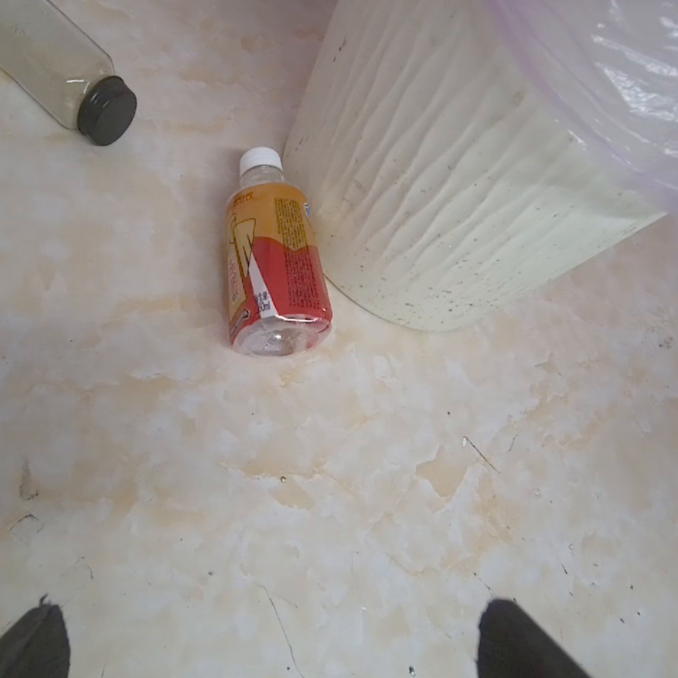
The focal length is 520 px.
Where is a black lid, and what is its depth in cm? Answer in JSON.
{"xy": [107, 109], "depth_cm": 33.8}
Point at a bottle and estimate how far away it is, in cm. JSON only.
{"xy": [40, 48], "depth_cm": 33.0}
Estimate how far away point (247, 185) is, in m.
0.347
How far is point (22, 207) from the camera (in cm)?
32.3
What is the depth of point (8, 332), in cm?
29.3
